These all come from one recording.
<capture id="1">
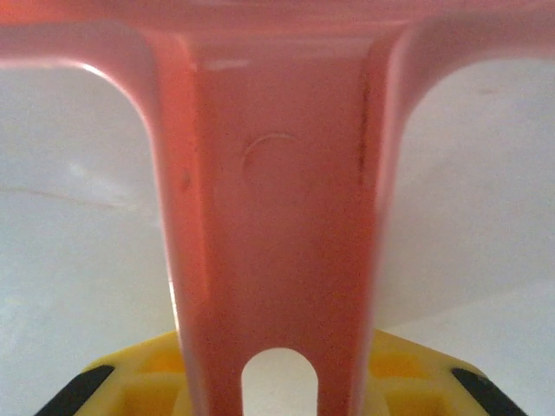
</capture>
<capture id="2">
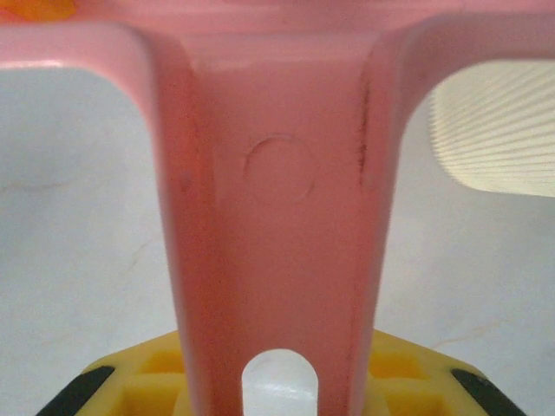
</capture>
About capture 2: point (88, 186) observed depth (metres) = 0.348
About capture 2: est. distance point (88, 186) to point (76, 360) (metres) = 0.184
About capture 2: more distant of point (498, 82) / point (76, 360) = point (76, 360)
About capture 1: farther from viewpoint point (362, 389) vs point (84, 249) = point (84, 249)
